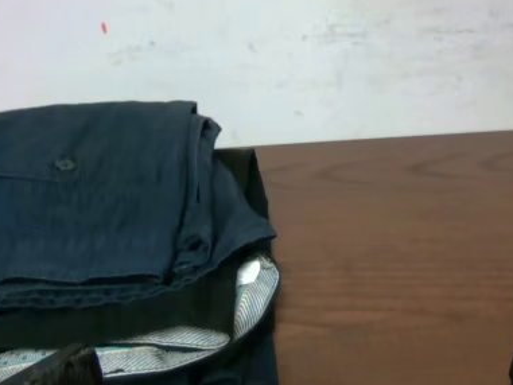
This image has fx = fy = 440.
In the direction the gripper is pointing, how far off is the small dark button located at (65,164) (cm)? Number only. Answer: 23.1
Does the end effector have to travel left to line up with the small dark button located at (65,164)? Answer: yes
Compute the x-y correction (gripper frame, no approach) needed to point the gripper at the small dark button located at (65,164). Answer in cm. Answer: left 17.9, down 4.0
